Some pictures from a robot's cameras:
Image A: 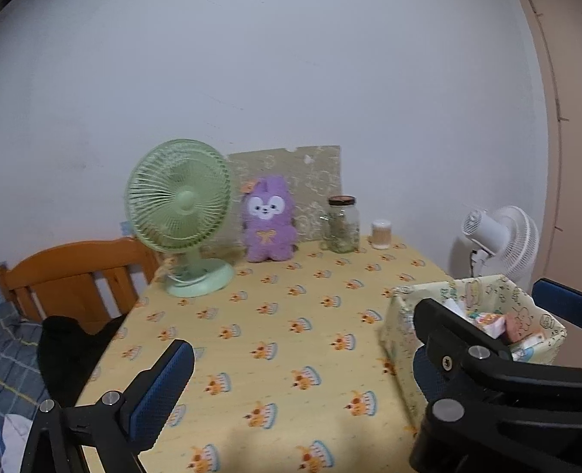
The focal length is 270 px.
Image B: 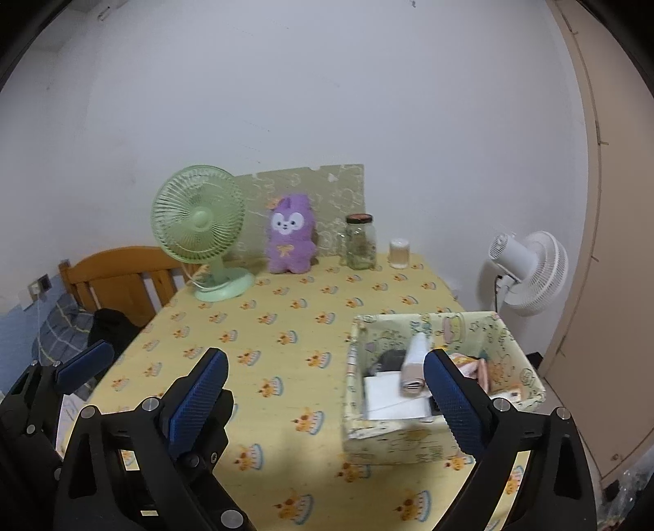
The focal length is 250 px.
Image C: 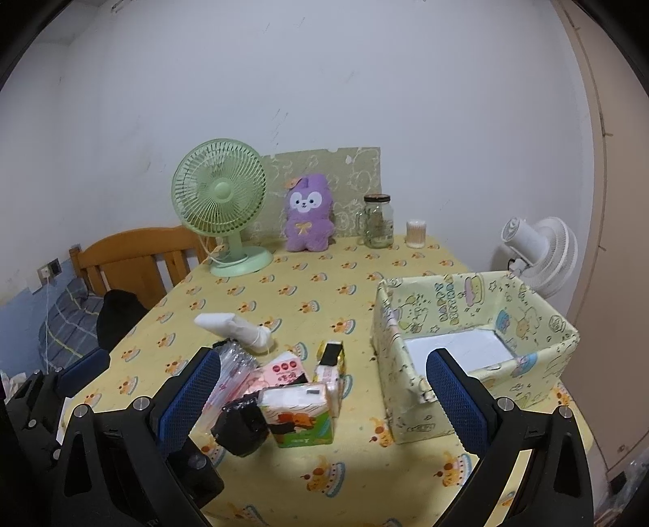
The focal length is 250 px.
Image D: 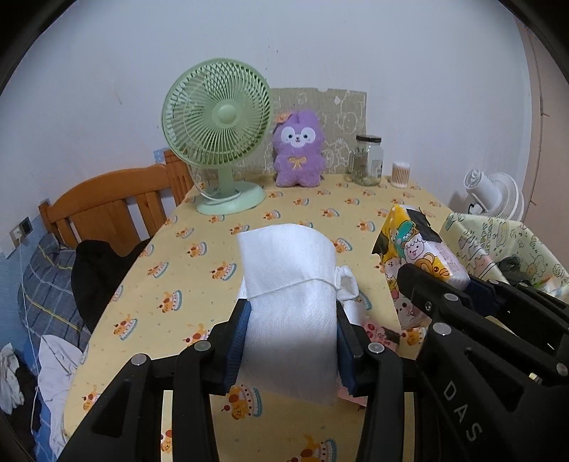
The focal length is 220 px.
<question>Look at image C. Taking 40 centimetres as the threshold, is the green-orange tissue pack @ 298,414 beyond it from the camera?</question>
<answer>no</answer>
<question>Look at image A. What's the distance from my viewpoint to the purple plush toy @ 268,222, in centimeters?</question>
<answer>The purple plush toy @ 268,222 sits about 66.7 centimetres away.</answer>
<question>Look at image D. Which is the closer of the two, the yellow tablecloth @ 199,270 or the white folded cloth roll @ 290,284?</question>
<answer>The white folded cloth roll, it seems.</answer>
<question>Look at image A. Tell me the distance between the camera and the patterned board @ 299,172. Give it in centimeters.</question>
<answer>It's about 74.7 centimetres away.</answer>
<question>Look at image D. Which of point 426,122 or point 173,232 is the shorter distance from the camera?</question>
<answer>The nearer one is point 173,232.</answer>
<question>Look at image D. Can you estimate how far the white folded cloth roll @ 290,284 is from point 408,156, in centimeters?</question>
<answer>Close to 76.5 centimetres.</answer>
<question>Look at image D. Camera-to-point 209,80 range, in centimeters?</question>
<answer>28.0 centimetres or so.</answer>
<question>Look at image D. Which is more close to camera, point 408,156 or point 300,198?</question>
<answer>Looks like point 300,198.</answer>
